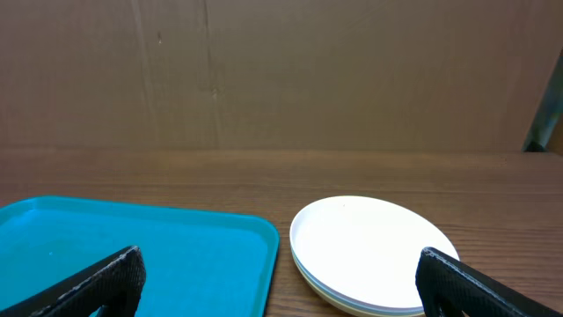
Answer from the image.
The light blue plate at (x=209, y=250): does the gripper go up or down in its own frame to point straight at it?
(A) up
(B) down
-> (B)
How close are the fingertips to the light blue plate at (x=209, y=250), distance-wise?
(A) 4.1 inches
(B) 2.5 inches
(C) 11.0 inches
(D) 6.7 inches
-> (C)
